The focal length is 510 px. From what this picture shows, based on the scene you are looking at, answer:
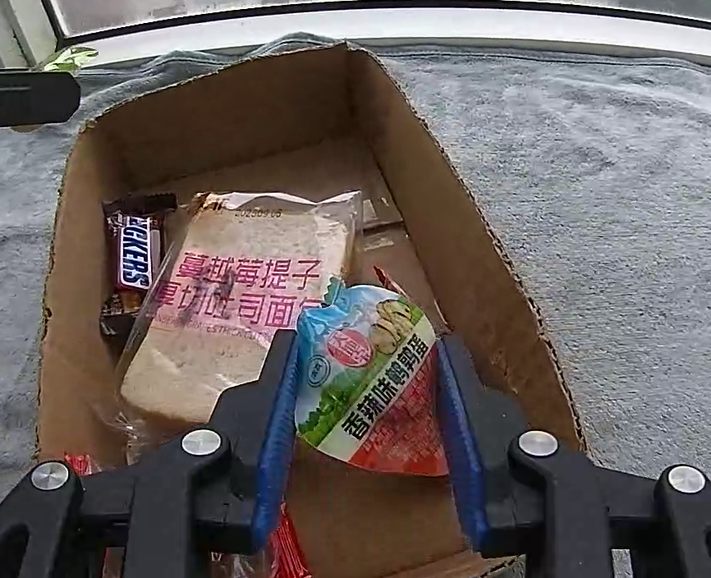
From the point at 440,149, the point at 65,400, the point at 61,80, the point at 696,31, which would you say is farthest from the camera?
the point at 696,31

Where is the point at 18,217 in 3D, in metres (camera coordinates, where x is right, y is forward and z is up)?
(-0.237, 0.296, 0.042)

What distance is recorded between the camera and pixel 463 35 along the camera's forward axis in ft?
1.143

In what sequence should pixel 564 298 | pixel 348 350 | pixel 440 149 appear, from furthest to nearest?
1. pixel 564 298
2. pixel 440 149
3. pixel 348 350

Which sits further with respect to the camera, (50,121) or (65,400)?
(65,400)

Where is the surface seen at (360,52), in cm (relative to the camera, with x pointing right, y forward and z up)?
(0.3, 25.4, 12.8)

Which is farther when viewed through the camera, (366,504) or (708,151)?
(708,151)

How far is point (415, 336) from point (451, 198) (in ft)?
0.332

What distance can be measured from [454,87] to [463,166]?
8.2 centimetres

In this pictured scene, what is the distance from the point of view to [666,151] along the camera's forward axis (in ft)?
0.919

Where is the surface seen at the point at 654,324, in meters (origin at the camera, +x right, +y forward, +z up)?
(0.146, 0.218, -0.022)

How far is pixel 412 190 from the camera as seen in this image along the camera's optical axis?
0.792 feet

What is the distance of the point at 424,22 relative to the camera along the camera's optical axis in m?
0.357

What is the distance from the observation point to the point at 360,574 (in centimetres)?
17.1

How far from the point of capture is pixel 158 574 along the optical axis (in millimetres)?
53

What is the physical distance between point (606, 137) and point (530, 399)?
0.213 m

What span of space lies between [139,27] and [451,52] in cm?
28.2

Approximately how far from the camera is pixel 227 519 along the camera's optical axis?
69 millimetres

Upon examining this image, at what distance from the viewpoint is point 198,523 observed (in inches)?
2.67

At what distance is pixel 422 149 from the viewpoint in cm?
22.0

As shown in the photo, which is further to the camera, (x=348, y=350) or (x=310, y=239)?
(x=310, y=239)

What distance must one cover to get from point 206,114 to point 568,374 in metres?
0.236

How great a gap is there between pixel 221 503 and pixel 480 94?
1.059ft
